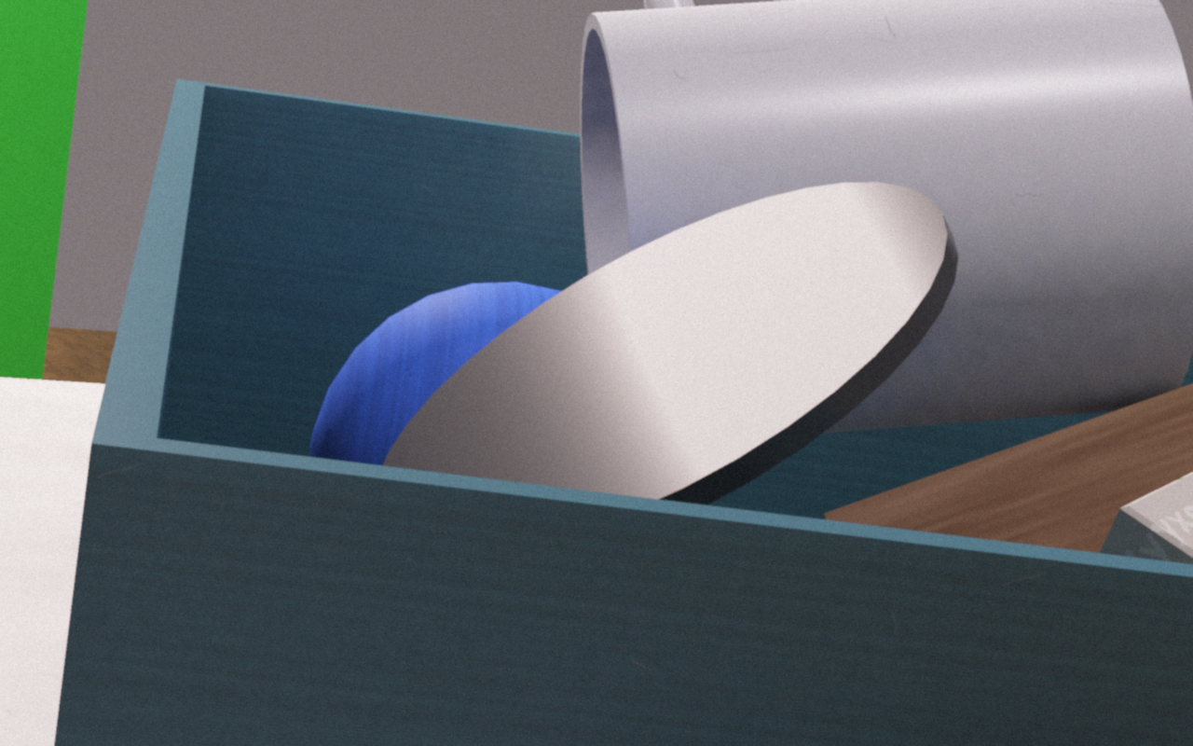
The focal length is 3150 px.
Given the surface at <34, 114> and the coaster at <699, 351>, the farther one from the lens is the surface at <34, 114>.
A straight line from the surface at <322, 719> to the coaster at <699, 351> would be 16 cm long.
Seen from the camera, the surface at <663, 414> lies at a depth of 46 cm.
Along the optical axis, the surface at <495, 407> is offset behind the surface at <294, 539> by 17 cm.
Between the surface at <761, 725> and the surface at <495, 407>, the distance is 17 cm.
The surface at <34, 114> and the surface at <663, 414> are 226 cm apart.
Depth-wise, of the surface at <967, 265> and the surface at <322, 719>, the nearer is the surface at <322, 719>.
